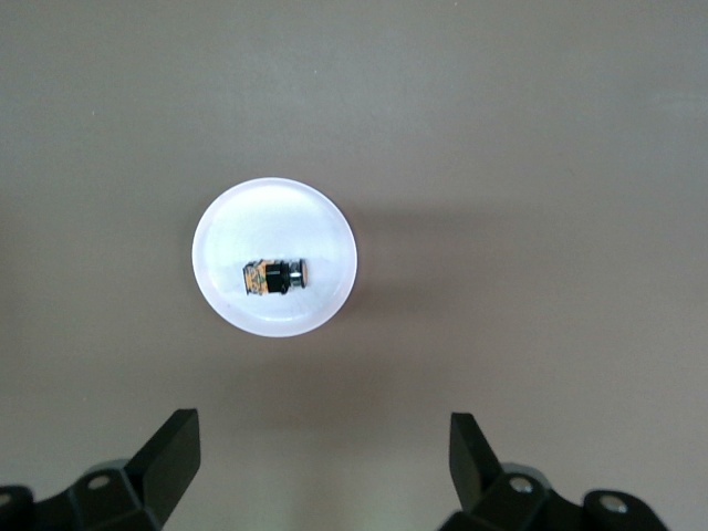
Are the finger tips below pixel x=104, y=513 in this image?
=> no
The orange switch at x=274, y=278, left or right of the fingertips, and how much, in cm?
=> left 7.7 cm
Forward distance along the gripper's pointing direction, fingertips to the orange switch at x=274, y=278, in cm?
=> 31.5 cm
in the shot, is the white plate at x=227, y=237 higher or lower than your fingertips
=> higher
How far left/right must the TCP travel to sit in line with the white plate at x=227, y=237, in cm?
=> left 13.4 cm
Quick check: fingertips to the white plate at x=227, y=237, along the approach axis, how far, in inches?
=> 13.2 in
